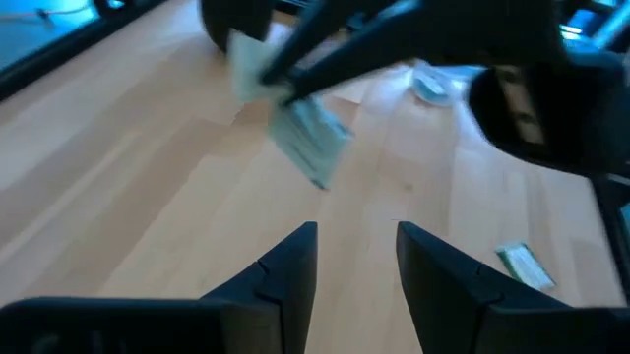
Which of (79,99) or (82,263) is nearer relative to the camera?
(82,263)

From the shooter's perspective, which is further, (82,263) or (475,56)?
(82,263)

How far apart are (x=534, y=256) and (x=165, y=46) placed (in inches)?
21.80

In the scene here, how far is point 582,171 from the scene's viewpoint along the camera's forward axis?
125 mm

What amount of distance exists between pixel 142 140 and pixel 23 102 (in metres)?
0.148

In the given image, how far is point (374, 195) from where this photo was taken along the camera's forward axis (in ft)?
1.182

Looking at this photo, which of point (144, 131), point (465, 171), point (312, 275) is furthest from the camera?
point (465, 171)

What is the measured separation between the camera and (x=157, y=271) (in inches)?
10.77

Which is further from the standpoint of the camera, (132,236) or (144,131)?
(144,131)

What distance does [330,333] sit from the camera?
0.264 metres

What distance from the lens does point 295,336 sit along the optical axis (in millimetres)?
72

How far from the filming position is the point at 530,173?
42.3cm

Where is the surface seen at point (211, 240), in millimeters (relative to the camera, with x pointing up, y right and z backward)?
(-56, -100, -298)

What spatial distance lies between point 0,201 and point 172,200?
149 mm

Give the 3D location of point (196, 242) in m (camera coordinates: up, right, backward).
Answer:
(-0.058, -0.113, -0.295)

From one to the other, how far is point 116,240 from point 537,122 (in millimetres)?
322

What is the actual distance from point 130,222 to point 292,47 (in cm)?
27.6

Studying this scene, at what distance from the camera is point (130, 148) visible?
1.142 ft

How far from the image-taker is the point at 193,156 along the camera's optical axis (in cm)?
35.5

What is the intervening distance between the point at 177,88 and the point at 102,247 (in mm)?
230

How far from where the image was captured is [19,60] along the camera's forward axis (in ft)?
1.268

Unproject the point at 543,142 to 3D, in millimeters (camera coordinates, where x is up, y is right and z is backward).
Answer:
(16, 95, -132)

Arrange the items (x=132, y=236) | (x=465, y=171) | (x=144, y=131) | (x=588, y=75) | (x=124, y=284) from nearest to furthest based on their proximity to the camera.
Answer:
(x=588, y=75) < (x=124, y=284) < (x=132, y=236) < (x=144, y=131) < (x=465, y=171)
